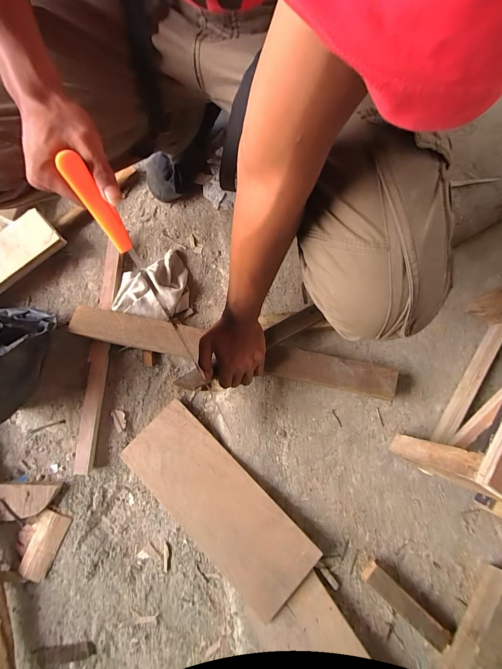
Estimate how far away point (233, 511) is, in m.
0.485
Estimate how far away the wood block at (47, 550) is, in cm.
49.7
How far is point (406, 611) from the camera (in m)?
0.448
